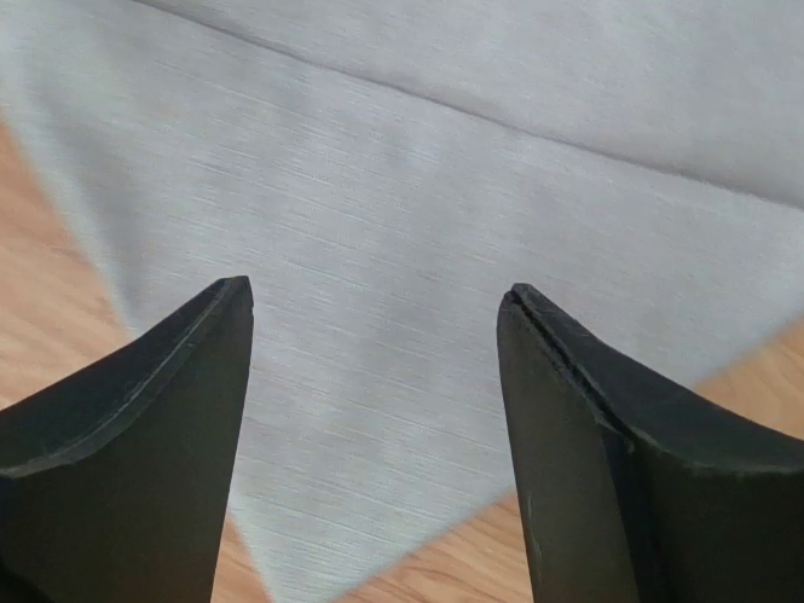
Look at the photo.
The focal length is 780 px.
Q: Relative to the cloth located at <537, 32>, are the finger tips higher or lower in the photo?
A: lower
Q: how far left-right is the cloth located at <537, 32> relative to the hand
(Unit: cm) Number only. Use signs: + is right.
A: 5.2
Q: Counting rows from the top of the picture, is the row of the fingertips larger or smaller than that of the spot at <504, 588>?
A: smaller
